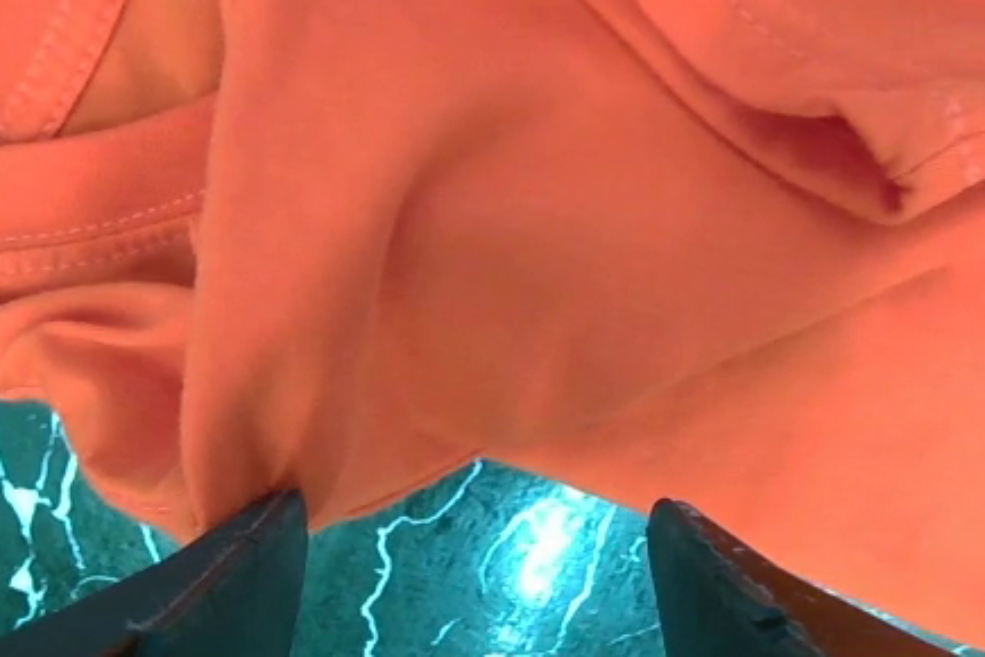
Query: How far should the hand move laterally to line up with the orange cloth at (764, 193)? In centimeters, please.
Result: right 5.1 cm
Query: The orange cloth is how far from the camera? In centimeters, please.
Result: 15.8 cm
